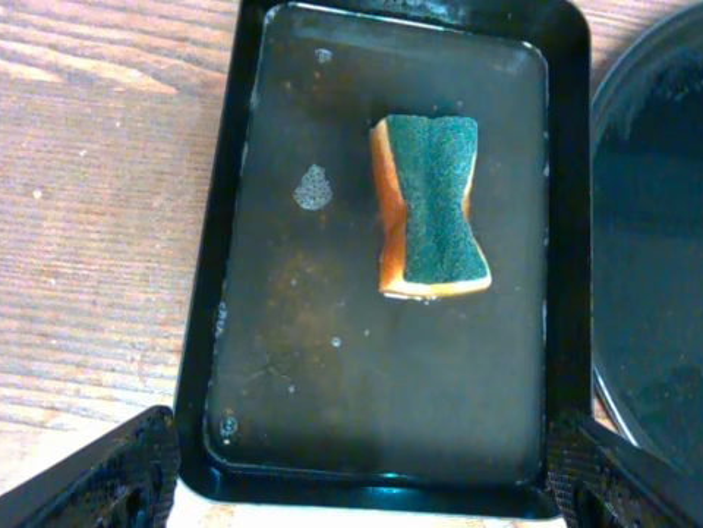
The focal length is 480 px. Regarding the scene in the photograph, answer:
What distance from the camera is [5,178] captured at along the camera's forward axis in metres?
0.246

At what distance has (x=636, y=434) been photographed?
0.247 metres

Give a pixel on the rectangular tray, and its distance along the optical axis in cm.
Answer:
(221,294), 24.1 cm

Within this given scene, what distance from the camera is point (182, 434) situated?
0.210m

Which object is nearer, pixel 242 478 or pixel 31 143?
pixel 242 478

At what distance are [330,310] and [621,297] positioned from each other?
16.5 cm

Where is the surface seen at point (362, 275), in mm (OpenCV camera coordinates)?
(6, 6, 253)

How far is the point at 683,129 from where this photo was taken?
0.289 m

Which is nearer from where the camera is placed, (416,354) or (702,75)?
(416,354)

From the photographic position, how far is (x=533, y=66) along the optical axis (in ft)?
0.942

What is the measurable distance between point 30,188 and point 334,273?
0.162 metres

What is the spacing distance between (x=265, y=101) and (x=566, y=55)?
174 millimetres

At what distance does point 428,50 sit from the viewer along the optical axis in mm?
282

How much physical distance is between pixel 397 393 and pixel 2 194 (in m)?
0.225

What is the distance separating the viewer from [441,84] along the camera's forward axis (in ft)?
0.915

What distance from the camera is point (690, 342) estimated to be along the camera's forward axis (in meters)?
0.263

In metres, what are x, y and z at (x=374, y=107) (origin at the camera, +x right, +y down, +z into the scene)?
(0.013, -0.089, 0.271)
